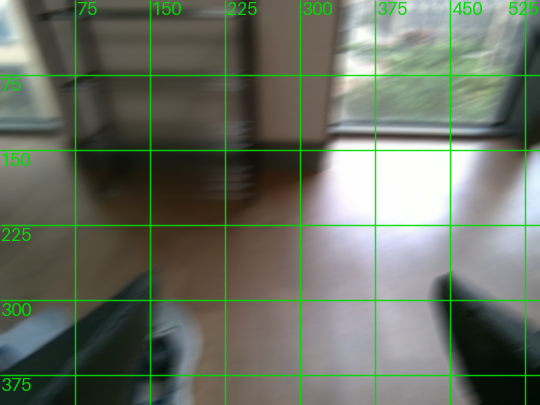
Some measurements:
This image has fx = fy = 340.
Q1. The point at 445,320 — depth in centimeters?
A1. 9

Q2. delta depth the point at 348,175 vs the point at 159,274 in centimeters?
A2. 46

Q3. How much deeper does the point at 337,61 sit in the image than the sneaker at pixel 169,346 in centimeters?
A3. 51

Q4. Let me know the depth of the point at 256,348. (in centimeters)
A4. 64

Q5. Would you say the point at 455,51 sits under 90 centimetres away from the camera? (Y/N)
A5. N

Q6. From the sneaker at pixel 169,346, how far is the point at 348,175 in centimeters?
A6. 89

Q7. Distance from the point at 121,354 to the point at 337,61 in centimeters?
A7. 120

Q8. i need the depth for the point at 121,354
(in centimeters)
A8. 8

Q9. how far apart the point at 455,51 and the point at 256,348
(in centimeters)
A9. 152

